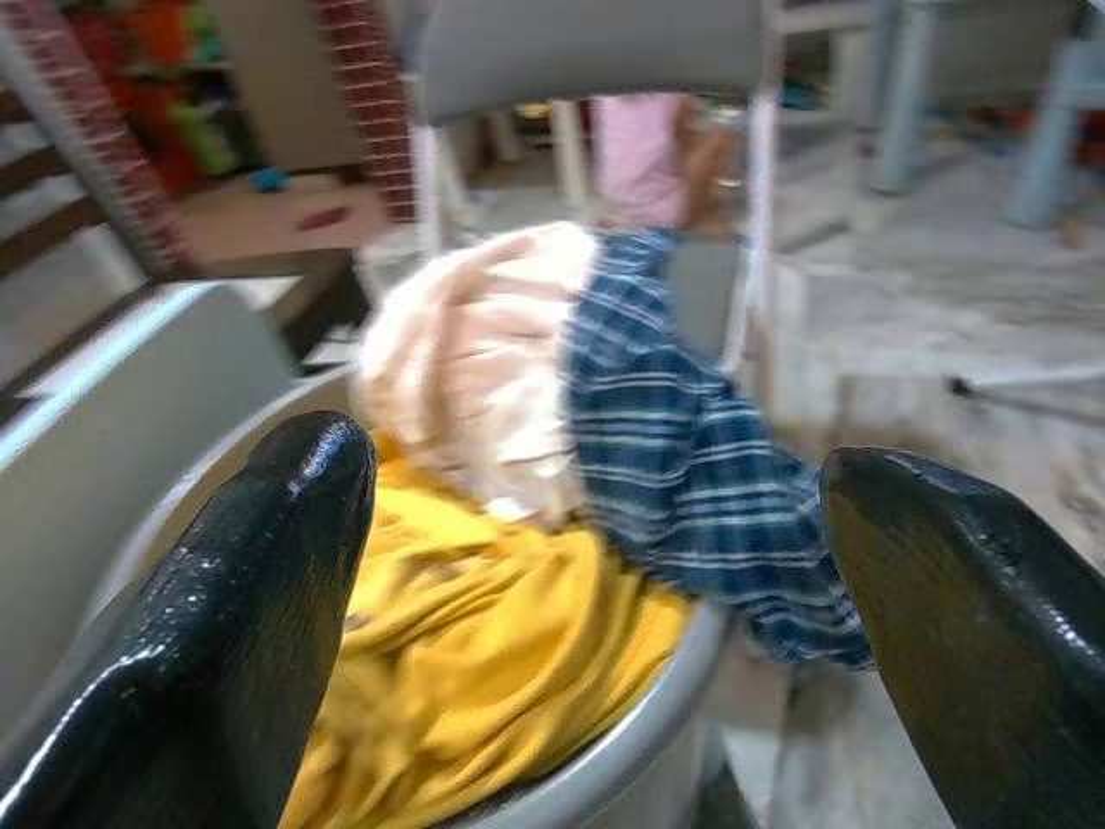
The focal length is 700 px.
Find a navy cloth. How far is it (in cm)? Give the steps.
Position in the image: (696, 496)
Edges: (583, 292), (801, 661)
Span in the image = √((801 − 583)² + (661 − 292)²) = 429 px
Physical span ≈ 17.7 cm
Distance from the camera = focal length × physical span / span in the image = 700 × 17.7 / 429 = 28.9 cm
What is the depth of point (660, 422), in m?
0.28
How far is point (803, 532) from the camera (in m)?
0.25
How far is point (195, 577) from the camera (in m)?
0.06
